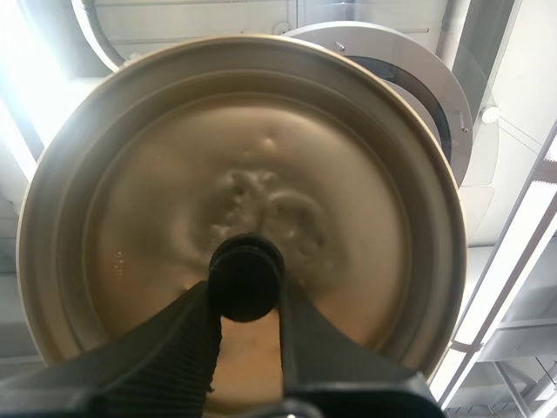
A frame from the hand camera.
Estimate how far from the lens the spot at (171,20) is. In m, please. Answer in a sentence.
Measured from the camera, the spot at (171,20) is 1.3 m away.
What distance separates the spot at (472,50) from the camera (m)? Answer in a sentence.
The distance between the camera and the spot at (472,50) comes out to 1.4 m.
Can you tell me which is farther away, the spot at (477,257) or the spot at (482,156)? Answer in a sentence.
Of the spot at (477,257) and the spot at (482,156), the one sitting further away is the spot at (477,257).
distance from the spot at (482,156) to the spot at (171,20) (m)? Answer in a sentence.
Between the spot at (482,156) and the spot at (171,20), the distance is 1.3 m.
